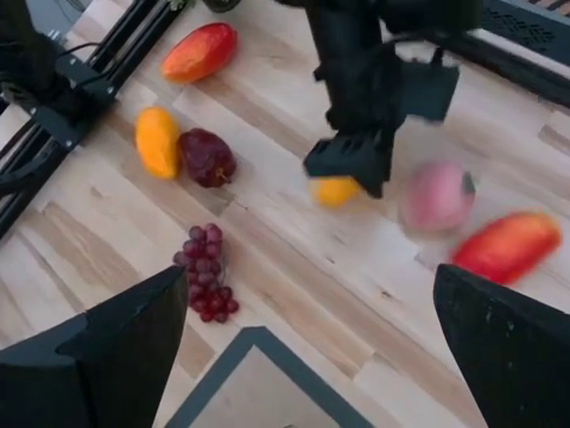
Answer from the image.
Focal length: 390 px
Pushing the red fruit at (x=506, y=247) from its right side in the image, would it travel toward the middle or the edge of the photo?
[a] the middle
[b] the edge
Answer:
[a]
If a sideways scanning beam hits the orange fruit at (x=334, y=189) after the red fruit at (x=506, y=247), is it travelling toward the right or left?
[a] right
[b] left
Answer:
[b]
